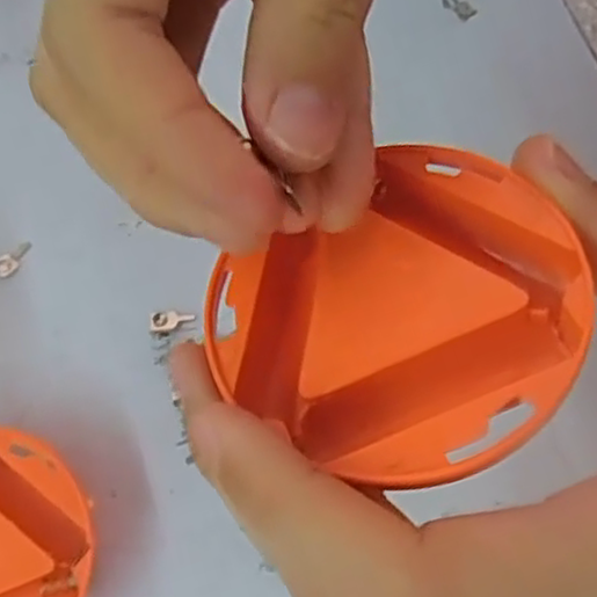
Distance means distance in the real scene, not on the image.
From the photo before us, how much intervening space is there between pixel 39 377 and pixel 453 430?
0.163m

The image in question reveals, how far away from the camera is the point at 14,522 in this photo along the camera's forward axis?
0.221m

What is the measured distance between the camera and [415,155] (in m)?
0.152

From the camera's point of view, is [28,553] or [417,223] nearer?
[417,223]

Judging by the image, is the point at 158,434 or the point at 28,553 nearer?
the point at 28,553

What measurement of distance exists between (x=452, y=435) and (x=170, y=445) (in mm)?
135

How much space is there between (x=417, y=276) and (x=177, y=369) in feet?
0.150

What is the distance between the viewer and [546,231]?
0.138 m

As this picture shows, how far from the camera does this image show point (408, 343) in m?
0.132

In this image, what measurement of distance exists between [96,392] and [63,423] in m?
0.014

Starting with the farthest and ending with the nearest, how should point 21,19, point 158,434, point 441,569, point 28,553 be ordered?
point 21,19 > point 158,434 > point 28,553 > point 441,569

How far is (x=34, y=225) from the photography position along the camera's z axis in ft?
0.864

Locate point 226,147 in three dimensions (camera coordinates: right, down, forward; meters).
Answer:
(-0.011, -0.022, 0.115)

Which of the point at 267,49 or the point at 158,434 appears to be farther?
the point at 158,434

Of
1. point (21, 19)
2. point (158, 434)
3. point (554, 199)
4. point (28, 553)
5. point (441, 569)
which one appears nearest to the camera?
point (441, 569)

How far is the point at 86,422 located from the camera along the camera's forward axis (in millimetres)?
244

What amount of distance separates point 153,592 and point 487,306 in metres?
0.148

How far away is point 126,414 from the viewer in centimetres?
24.5

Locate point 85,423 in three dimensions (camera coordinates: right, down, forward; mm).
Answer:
(-65, 38, 244)

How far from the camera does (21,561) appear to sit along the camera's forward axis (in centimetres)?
21.8

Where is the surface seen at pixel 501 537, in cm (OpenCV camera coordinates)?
(2.9, 3.3, 11.5)

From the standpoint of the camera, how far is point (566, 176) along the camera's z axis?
139mm

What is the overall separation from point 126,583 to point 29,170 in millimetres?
139
